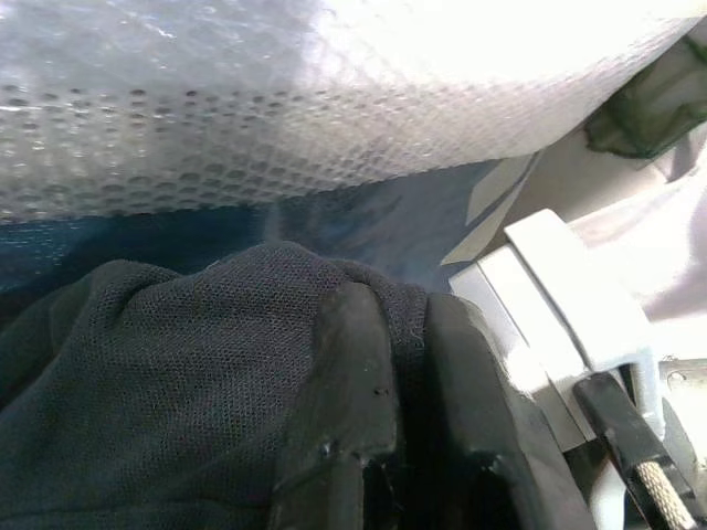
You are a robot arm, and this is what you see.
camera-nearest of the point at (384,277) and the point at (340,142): the point at (384,277)
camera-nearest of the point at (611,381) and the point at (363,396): the point at (363,396)
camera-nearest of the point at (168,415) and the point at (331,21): the point at (168,415)
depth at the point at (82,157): 5.5 in
